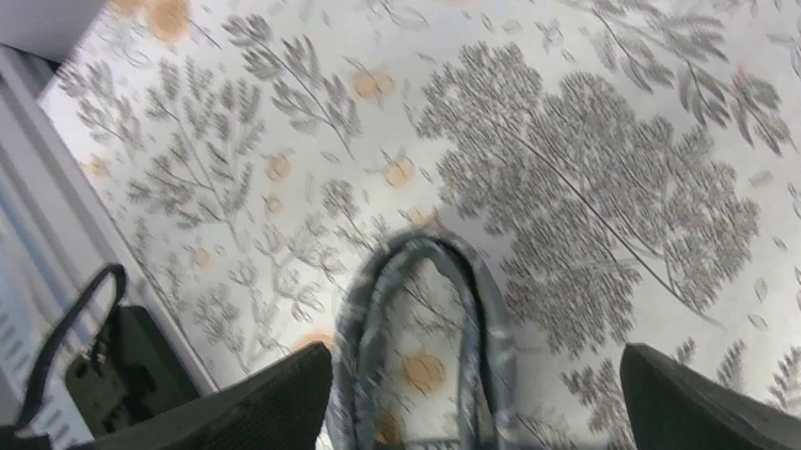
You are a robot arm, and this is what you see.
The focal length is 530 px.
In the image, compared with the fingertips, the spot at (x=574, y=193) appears higher.
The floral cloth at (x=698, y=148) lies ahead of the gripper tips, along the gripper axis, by 9 cm.
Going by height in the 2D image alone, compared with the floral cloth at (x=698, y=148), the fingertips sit lower.
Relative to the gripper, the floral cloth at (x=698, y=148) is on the right.
